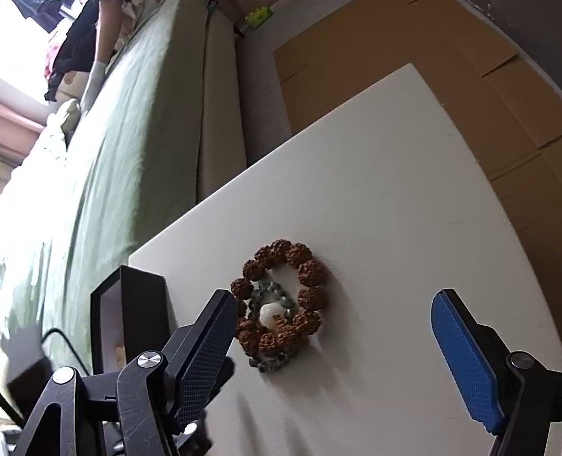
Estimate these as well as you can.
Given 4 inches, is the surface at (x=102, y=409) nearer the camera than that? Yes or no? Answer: Yes
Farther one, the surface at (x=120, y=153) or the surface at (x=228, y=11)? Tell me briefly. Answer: Farther: the surface at (x=228, y=11)
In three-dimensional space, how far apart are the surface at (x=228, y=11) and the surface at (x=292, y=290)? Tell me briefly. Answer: About 62.2 inches, straight-line.
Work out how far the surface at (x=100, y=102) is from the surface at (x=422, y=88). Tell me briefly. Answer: My estimate is 52.2 inches.
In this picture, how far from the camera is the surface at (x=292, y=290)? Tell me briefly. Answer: Approximately 9.5 inches.
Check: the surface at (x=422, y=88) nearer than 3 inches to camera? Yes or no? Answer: No
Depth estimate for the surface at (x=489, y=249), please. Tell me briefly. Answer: Maybe 6.2 inches.
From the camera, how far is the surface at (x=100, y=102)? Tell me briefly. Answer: I'd say 44.4 inches.
